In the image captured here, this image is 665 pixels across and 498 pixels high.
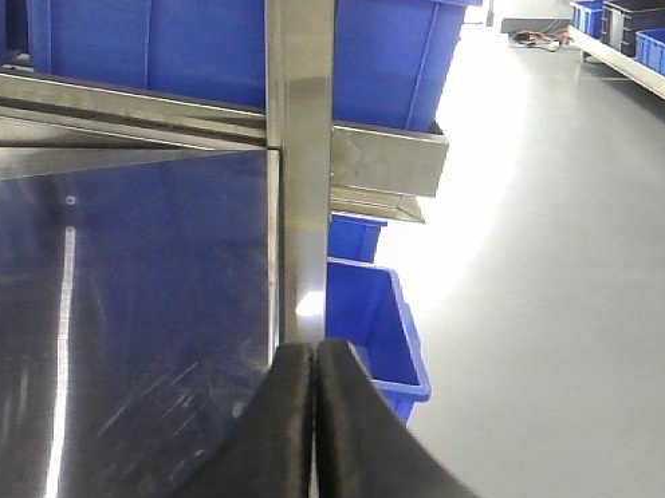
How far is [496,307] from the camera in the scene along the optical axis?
6.044ft

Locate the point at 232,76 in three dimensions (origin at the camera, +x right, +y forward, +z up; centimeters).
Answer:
(-10.9, 71.7, 18.9)

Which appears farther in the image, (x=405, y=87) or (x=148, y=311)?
(x=405, y=87)

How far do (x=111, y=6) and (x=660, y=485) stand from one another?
1.29m

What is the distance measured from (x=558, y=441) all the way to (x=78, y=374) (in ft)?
4.14

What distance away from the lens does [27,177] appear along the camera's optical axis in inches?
22.94

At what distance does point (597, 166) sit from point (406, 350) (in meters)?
1.97

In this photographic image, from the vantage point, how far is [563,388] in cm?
156.0

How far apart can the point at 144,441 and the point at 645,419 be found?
1.42 m

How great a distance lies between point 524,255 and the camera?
6.880ft

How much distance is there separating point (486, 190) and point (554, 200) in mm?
243

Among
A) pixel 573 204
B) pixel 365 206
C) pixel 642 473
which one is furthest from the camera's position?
pixel 573 204

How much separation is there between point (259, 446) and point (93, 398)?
28.4 centimetres

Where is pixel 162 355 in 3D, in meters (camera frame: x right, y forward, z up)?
(-0.095, 0.371, -0.060)

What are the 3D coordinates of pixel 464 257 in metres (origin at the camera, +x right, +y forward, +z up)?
(0.409, 2.073, -0.026)

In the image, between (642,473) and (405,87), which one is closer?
(405,87)

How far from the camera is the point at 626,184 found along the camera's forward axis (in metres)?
2.59

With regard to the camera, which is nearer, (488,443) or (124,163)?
(124,163)

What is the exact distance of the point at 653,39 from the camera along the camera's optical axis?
10.577 ft

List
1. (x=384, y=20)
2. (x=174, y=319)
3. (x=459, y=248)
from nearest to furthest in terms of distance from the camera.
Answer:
(x=174, y=319), (x=384, y=20), (x=459, y=248)

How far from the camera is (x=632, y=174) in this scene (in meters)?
2.67

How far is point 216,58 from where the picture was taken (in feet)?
2.32

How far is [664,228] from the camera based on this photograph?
2279mm
